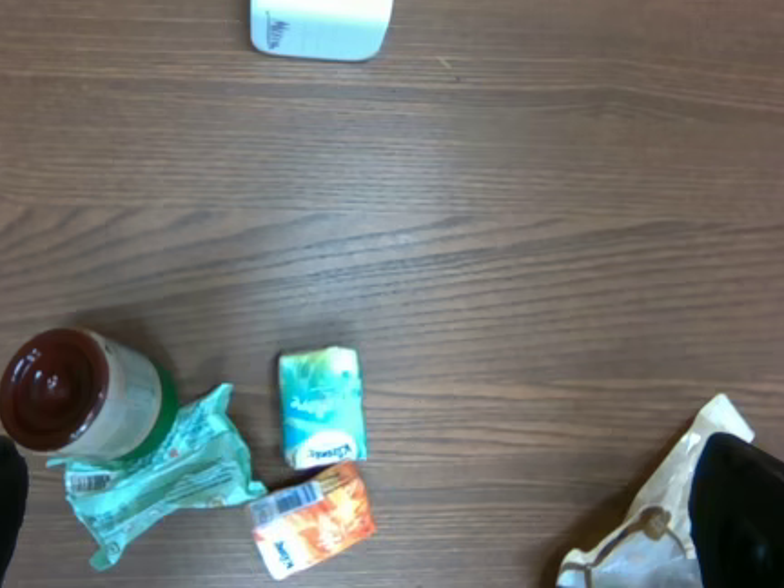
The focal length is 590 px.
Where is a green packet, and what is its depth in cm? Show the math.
Position in the image: (195, 476)
Endpoints: (77, 515), (243, 442)
Apparent size = √((243 - 77)² + (515 - 442)²) = 181 px
Actual size ≈ 10.8 cm
Depth = focal length × actual size / apparent size = 590 × 10.8 / 181 = 35.2 cm
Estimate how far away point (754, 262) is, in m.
0.46
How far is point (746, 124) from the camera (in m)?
0.46
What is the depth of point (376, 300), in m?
0.42
